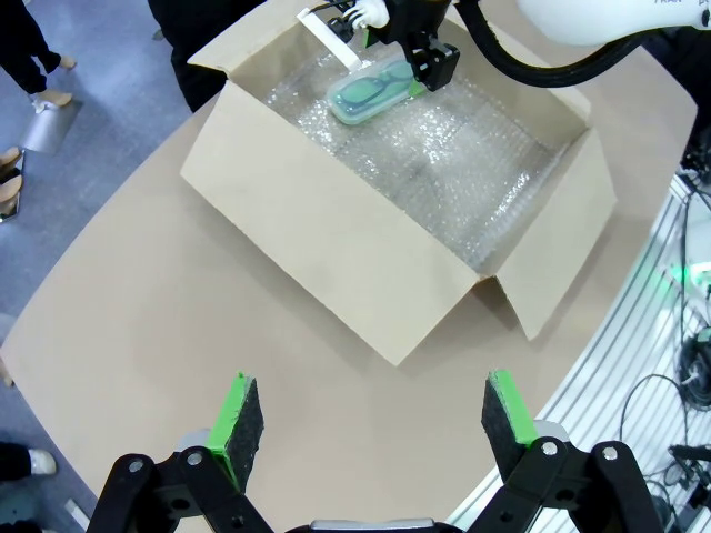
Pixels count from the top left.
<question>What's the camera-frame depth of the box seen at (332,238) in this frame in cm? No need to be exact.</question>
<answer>40</answer>
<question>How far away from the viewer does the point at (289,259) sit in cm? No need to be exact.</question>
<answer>42</answer>
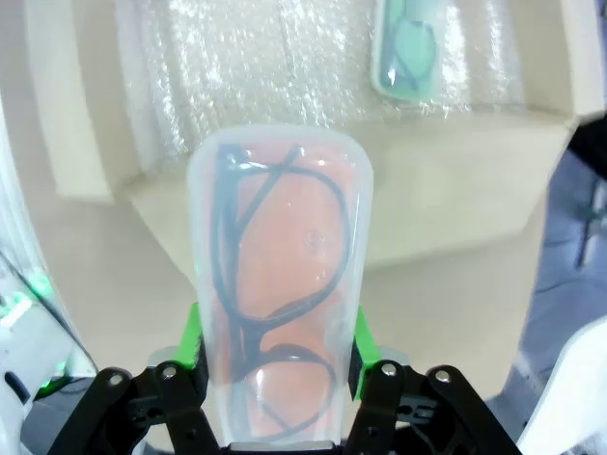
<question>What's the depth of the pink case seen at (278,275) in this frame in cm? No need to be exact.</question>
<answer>12</answer>
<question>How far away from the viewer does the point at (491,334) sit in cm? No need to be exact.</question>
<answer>42</answer>
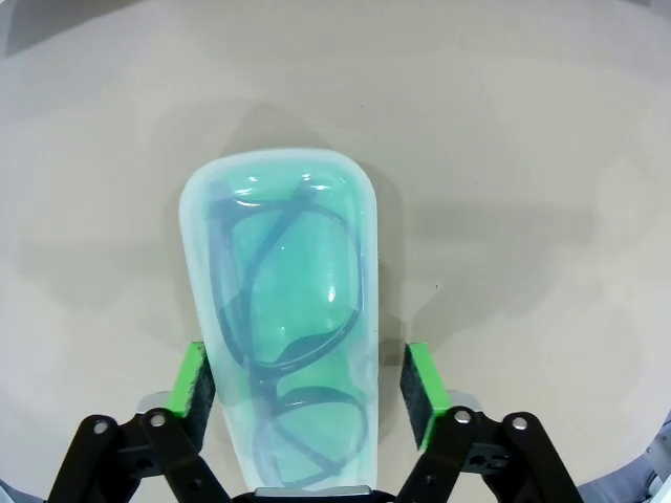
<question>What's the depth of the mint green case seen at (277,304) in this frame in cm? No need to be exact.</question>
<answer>13</answer>
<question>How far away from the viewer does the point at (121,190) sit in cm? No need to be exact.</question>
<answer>13</answer>
